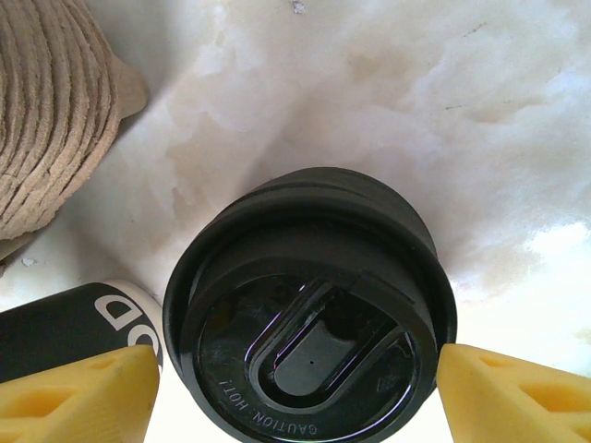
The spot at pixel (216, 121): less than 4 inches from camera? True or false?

False

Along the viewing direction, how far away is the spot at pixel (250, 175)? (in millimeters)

About 154 millimeters

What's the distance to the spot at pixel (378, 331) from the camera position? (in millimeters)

About 92 millimeters

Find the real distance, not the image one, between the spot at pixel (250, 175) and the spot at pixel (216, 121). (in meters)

About 0.027 meters

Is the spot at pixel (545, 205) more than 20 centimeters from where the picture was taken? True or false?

False

